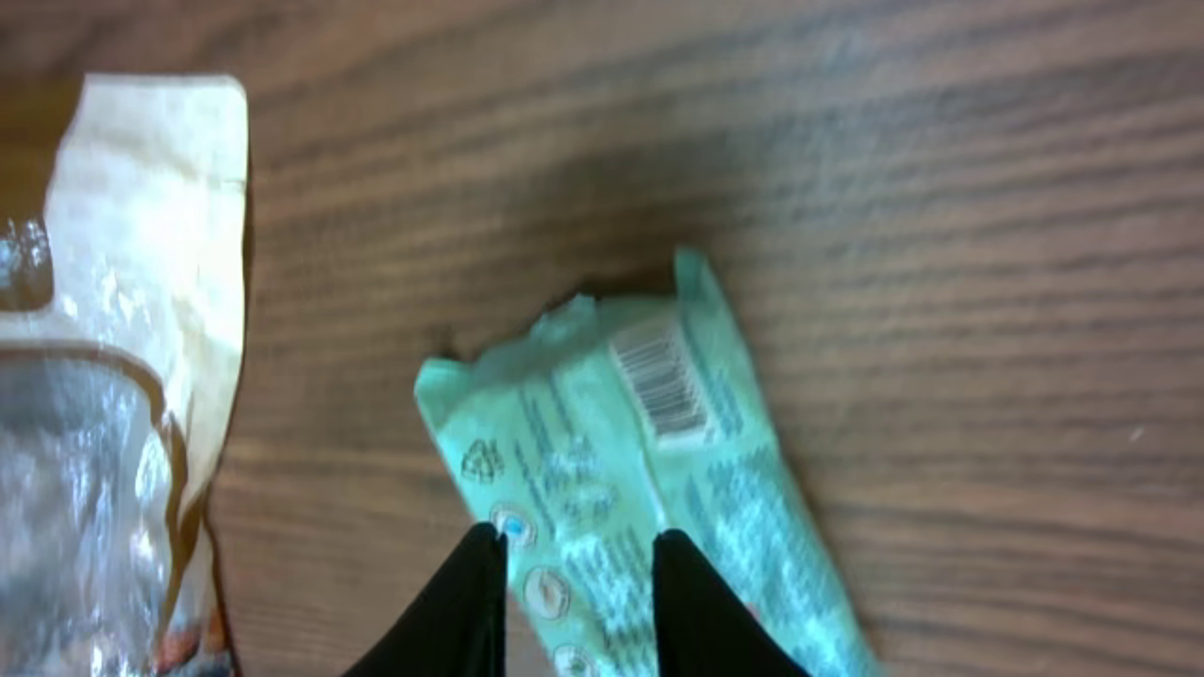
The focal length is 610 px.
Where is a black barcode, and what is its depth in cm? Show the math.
Pixel: (649, 354)
Opposite edges: (639, 328), (683, 434)
Apparent size = √((683 - 639)² + (434 - 328)²) = 115 px
Actual size ≈ 2.5 cm
Distance = focal length · actual size / apparent size = 610 · 2.5 / 115 = 13.3 cm
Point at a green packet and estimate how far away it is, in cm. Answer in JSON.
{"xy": [625, 403], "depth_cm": 13.0}
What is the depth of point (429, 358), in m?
0.165
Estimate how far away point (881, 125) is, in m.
0.137
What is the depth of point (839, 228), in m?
0.143
